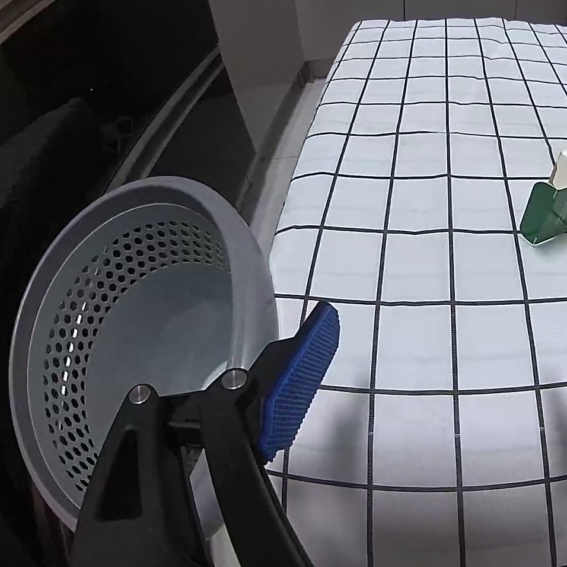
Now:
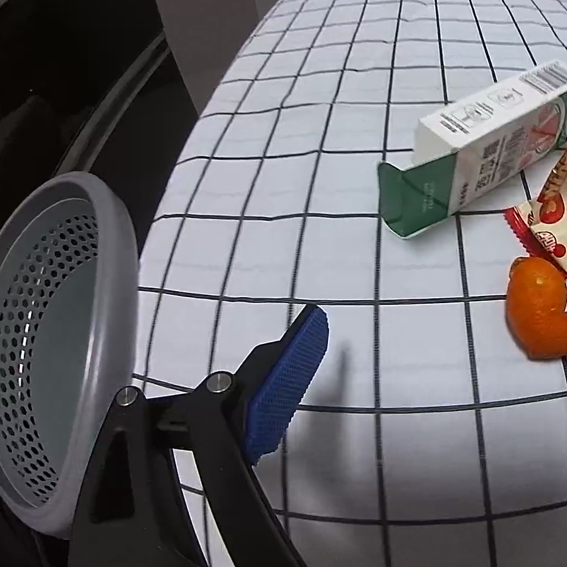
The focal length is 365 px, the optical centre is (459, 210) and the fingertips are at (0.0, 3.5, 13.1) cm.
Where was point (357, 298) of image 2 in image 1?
[509, 299]
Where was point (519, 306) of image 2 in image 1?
out of view
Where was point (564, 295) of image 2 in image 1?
out of view
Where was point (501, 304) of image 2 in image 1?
out of view
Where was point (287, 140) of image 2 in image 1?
[412, 164]
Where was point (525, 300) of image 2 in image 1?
out of view
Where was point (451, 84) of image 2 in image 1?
[545, 122]
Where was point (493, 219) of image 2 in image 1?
out of view
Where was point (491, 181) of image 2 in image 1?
out of view
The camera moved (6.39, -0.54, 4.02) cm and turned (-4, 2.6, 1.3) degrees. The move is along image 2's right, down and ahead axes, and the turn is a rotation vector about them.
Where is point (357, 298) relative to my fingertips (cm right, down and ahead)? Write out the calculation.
Match in image 1: (509, 299)
Lens distortion: small
Corrected for the turn = (509, 299) rotated by (4, -2.6, -1.3) degrees = (493, 271)
Parallax in x = 493 - 357 = 136 px
Pixels from centre = 493 - 459 = 34 px
Depth = (focal length × move right - pixels from centre × move ahead) / parallax = (365 × 6.39 - 34 × 4.02) / 136 = (2332.35 - 136.68) / 136 = 2195.67 / 136 = 16.1 cm
Right of the camera ≈ -4.7 cm
Down from the camera ≈ 4.1 cm
From the fingertips = (right, down, depth) - fingertips = (-4.7, 4.1, 16.1) - (0.0, 3.5, 13.1) = (-4.7, 0.6, 3.0) cm
Would closing now pinch that exact spot? no
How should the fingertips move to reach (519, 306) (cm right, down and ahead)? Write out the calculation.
Match in image 1: out of view, so can't triangulate
Depth ≈ 13.9 cm
Right of the camera ≈ 2.4 cm
Down from the camera ≈ 3.8 cm
From the fingertips = (right, down, depth) - fingertips = (2.4, 3.8, 13.9) - (0.0, 3.5, 13.1) = (2.4, 0.3, 0.8) cm
Would closing now pinch that exact spot? maybe
